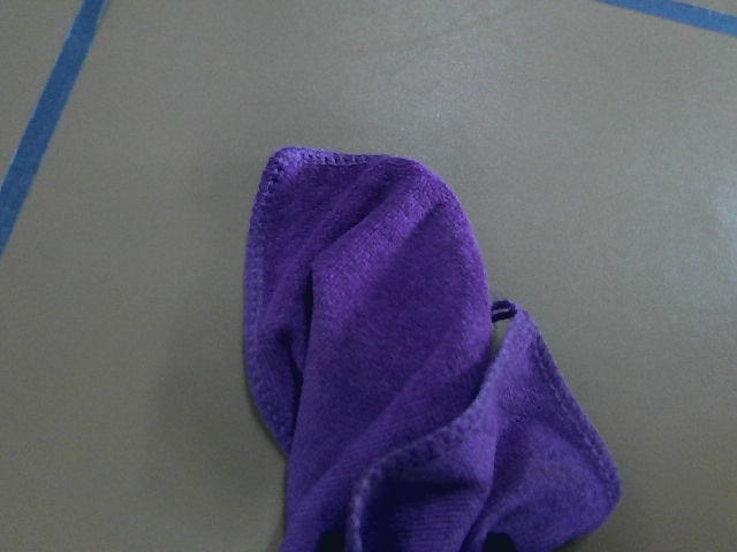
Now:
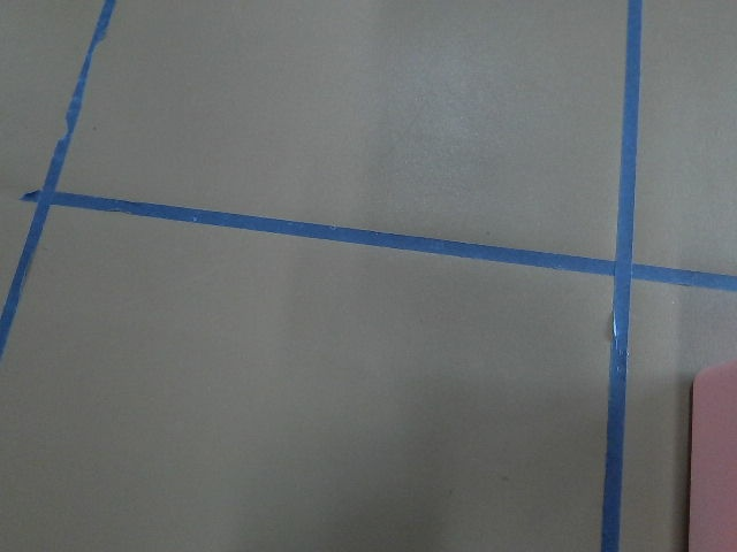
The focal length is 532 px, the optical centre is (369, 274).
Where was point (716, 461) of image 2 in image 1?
out of view
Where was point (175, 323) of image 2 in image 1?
[388, 106]
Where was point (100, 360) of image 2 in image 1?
[251, 152]
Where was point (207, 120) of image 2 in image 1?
out of view
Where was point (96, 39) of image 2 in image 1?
out of view
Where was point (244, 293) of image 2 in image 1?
[505, 73]
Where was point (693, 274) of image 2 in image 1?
out of view
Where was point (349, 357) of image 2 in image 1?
[686, 190]
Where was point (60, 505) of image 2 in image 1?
[170, 402]
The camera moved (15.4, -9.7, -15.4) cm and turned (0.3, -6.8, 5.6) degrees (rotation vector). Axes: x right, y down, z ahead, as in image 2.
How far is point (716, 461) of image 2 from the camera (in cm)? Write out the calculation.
Same point in image 1: out of view, so can't triangulate
Depth ≈ 28.2 cm
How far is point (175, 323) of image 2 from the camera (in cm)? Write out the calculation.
Same point in image 1: (388, 106)
Lens distortion: small
Corrected for the turn = (388, 106) rotated by (-0.3, 6.8, -5.6) degrees = (435, 103)
Parallax in x = 435 - 175 = 260 px
Pixels from centre = 435 - 369 = 66 px
Depth = (focal length · move right - pixels from centre · move ahead) / parallax = (532 · 15.4 - 66 · (-15.4)) / 260 = (8192.8 - (-1016.4)) / 260 = 9209.2 / 260 = 35.4 cm
